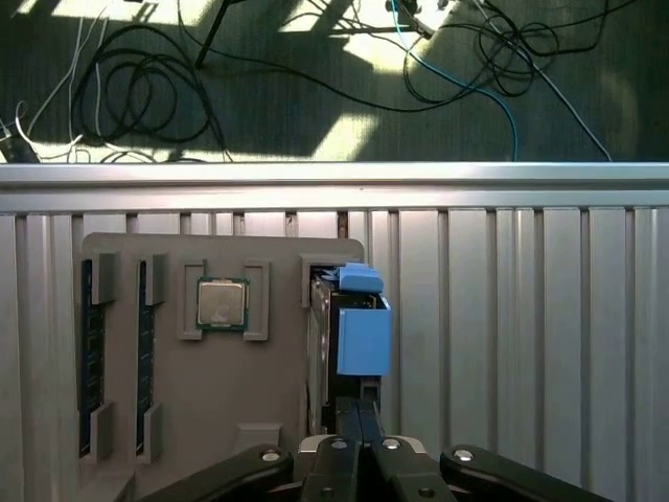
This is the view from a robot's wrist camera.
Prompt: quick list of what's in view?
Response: grey fixture plate, processor chip, two narrow boards in slots, part with blue pieces, metal table, gripper, floor cables

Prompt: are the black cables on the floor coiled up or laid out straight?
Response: mostly loosely coiled

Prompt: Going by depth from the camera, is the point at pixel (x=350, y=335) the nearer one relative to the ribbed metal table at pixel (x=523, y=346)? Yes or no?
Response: Yes

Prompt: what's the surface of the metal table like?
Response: It has parallel raised ribs with grooves between them.

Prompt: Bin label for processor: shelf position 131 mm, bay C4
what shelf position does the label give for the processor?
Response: 131 mm

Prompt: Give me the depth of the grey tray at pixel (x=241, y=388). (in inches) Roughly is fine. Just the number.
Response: 12

